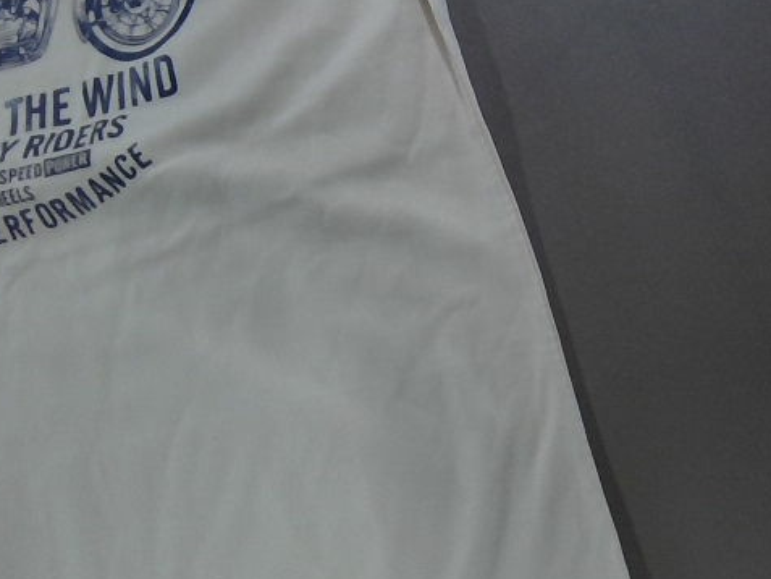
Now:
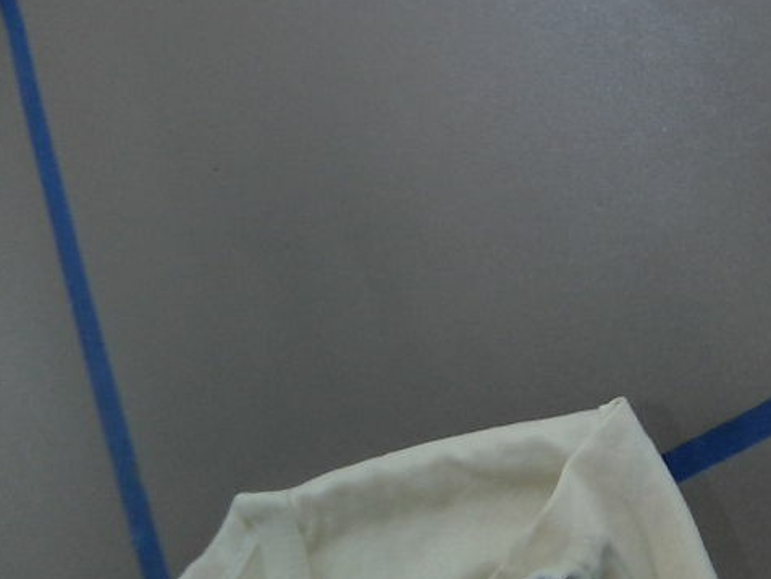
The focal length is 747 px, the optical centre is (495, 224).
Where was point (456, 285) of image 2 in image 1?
out of view
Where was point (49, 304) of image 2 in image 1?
out of view
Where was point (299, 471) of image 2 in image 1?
out of view
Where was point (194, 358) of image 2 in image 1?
out of view
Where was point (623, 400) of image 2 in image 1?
out of view
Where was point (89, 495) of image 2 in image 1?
out of view
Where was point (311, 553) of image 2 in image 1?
out of view
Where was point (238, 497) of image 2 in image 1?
out of view
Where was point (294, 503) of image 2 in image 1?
out of view
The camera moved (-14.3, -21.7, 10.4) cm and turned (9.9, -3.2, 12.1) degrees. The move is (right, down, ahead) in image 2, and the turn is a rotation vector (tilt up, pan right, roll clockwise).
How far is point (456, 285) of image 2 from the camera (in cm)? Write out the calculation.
In image 1: out of view, so can't triangulate
Depth by eye ≈ 27.9 cm
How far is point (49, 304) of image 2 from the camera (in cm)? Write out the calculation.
In image 1: out of view, so can't triangulate
Depth by eye ≈ 31.9 cm
